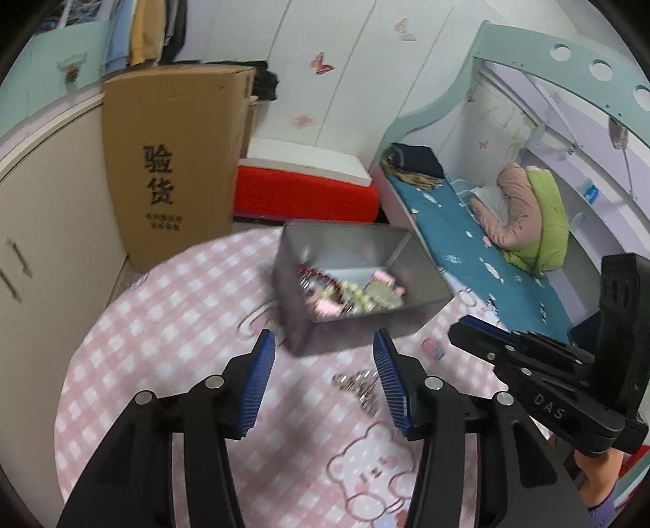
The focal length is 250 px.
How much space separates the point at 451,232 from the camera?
43.15 inches

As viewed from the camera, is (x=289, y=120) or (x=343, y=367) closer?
(x=343, y=367)

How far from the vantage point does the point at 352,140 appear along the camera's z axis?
1.356 meters

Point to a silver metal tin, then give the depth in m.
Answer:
[303, 325], 0.166 m

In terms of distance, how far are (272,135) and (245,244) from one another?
1271mm

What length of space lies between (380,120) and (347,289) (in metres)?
1.389

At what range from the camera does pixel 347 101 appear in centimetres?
116.1

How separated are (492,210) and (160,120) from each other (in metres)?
1.642

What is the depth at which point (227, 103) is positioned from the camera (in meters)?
0.514

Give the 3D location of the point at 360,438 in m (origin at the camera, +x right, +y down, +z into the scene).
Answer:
(0.027, 0.133, 0.169)

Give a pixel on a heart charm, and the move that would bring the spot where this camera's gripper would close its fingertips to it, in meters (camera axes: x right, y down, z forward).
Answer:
[360, 386], offset (0.029, 0.063, 0.069)

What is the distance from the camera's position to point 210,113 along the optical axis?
0.519 m

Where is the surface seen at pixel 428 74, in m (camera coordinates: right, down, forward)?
(0.588, -1.139, 1.026)

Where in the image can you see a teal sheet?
[467,240]

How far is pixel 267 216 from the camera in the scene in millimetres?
1275

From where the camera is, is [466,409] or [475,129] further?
[475,129]

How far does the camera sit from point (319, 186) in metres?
1.179

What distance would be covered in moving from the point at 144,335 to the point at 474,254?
4.043 feet

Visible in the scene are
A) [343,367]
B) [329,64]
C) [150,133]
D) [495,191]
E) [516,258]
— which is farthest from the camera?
[495,191]

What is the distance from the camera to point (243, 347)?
0.636ft
